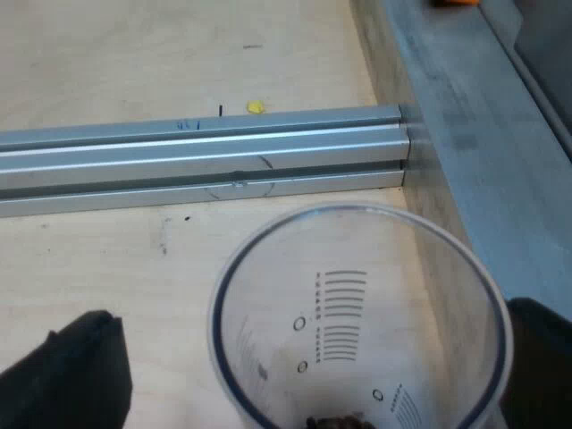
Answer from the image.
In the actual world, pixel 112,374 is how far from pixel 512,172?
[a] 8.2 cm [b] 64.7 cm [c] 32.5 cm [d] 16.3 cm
[d] 16.3 cm
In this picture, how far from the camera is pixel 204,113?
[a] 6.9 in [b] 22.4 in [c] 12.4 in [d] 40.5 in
[c] 12.4 in
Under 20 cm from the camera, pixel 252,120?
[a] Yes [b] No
[b] No
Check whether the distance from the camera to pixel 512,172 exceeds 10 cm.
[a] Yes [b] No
[a] Yes
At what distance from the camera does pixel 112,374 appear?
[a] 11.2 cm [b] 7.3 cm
[a] 11.2 cm
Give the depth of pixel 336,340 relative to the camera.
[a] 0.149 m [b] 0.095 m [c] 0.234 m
[a] 0.149 m
